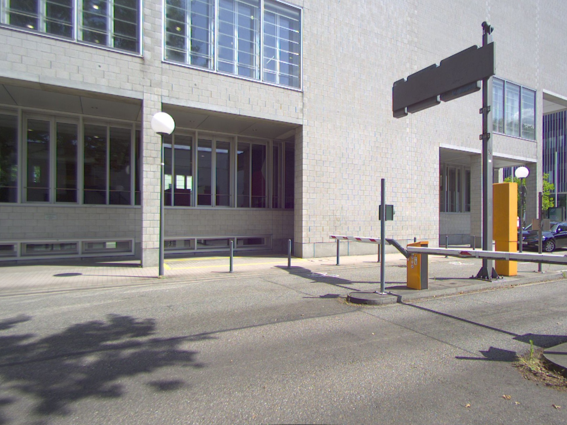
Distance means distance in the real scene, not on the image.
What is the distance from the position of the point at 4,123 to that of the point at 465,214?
2378 cm

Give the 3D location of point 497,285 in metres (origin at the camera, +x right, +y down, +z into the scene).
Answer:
(4.66, 1.53, 7.36)

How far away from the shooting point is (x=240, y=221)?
47.8 ft

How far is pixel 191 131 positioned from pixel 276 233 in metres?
5.34

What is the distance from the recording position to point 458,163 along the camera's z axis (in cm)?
2129

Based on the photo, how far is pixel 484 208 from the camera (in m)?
7.91

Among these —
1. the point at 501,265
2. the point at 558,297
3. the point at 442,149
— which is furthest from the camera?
the point at 442,149

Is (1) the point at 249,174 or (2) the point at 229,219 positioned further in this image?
(1) the point at 249,174

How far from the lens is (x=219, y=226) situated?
46.4 feet

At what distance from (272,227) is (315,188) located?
306cm

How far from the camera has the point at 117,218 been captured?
12.5 m

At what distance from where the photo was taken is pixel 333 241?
44.4 ft

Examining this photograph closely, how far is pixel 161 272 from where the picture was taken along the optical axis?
29.4 ft

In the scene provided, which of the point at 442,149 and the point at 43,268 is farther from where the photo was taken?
the point at 442,149

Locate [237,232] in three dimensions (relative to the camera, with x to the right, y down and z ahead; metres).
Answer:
(-1.89, 0.78, 14.53)

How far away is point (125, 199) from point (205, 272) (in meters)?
6.71

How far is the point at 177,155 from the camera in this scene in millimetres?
38610

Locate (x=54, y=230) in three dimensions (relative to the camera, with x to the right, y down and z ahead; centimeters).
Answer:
(-738, 57, 1168)

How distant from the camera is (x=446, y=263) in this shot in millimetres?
11406

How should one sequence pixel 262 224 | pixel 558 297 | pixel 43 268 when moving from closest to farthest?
1. pixel 558 297
2. pixel 43 268
3. pixel 262 224

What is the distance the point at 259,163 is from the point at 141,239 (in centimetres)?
865

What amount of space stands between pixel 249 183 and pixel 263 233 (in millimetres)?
3702

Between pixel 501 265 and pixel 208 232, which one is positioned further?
pixel 208 232
